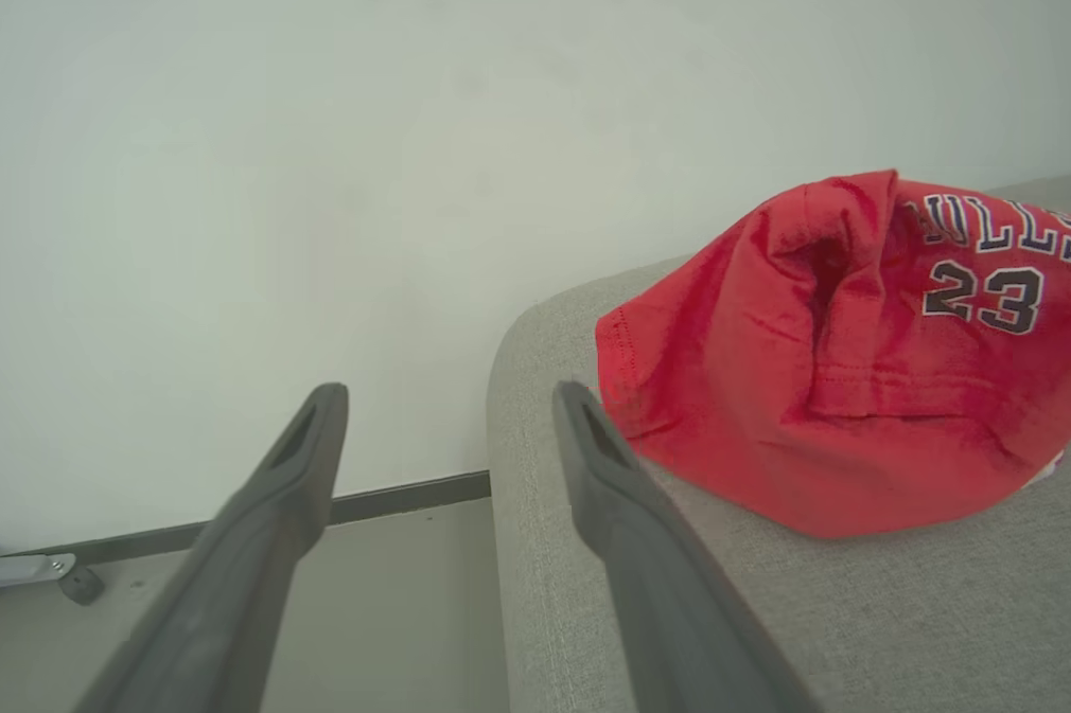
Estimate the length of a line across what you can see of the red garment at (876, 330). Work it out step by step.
True size: about 13.5 cm
Endpoints: (857, 174), (901, 528)
Size in the image = sqrt((901 - 857)^2 + (528 - 174)^2) = 357 px
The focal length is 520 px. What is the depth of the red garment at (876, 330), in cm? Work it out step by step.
Depth = focal length * true size / size in the image = 520 * 13.5 / 357 = 19.7 cm
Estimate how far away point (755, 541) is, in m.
0.233
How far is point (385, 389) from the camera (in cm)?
61.9
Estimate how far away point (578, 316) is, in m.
0.432
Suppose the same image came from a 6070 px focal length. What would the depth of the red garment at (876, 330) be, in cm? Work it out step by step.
Depth = focal length * true size / size in the image = 6070 * 13.5 / 357 = 229.5 cm
